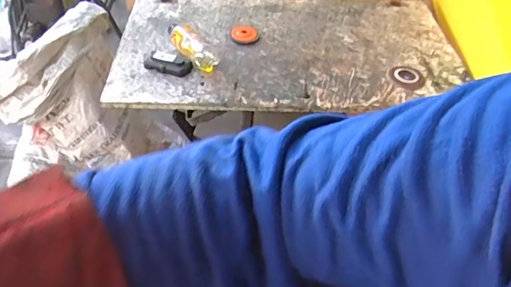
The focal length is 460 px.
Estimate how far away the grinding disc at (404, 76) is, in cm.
102.9
